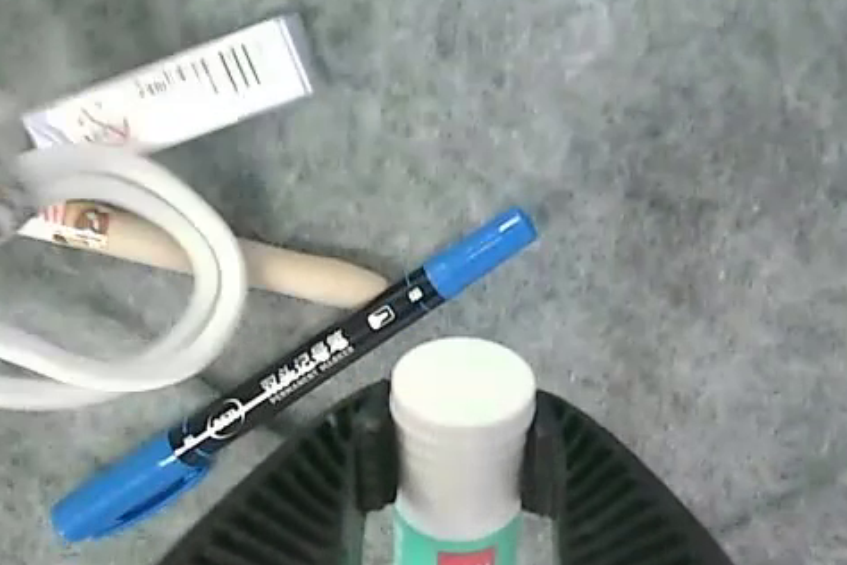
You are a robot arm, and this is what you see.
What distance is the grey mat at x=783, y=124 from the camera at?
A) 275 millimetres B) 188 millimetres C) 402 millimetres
B) 188 millimetres
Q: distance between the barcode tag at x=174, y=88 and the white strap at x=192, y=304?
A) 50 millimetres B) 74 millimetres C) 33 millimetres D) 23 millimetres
A) 50 millimetres
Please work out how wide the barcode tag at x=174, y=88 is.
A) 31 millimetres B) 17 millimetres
B) 17 millimetres
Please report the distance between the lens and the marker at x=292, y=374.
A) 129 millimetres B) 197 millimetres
B) 197 millimetres
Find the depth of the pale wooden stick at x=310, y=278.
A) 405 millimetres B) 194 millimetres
B) 194 millimetres
